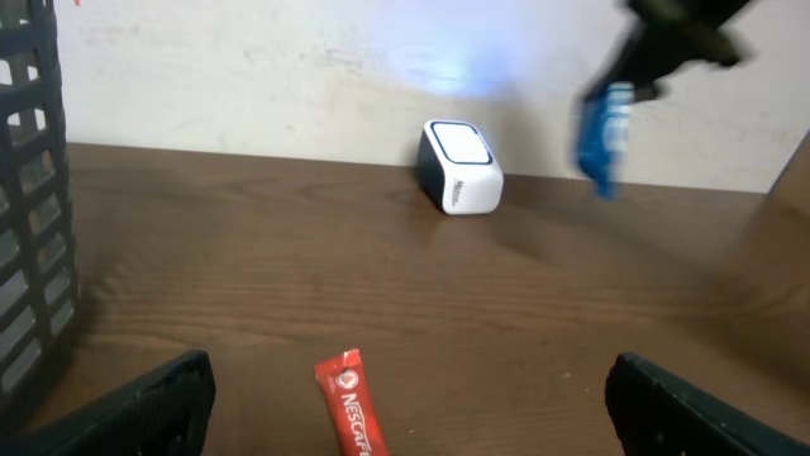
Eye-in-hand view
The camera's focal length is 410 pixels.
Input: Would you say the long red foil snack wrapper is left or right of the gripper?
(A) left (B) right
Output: (A) left
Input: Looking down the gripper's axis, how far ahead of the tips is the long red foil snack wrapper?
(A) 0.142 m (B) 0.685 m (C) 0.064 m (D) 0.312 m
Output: (A) 0.142 m
